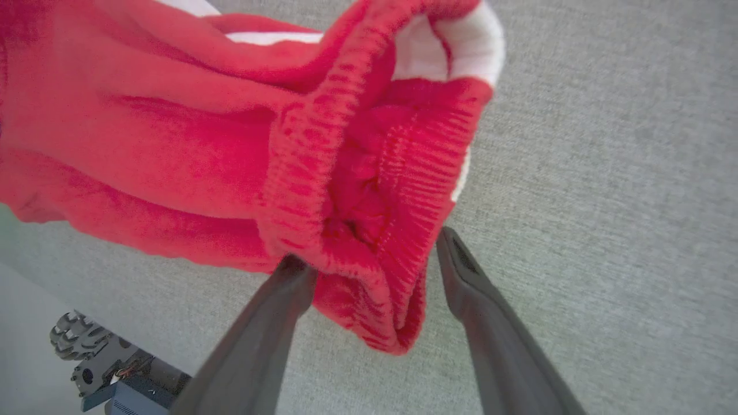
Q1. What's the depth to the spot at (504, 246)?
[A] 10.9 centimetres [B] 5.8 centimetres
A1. [A] 10.9 centimetres

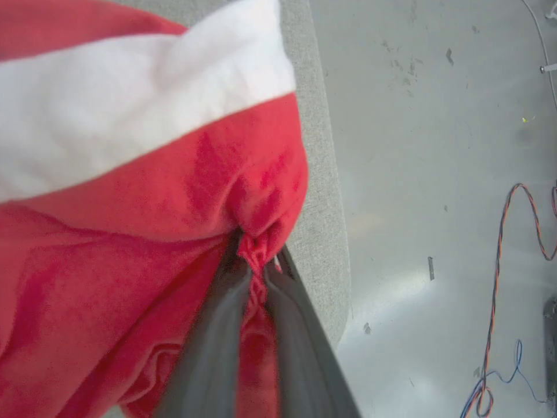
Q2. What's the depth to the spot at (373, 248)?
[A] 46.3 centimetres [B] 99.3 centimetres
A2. [A] 46.3 centimetres

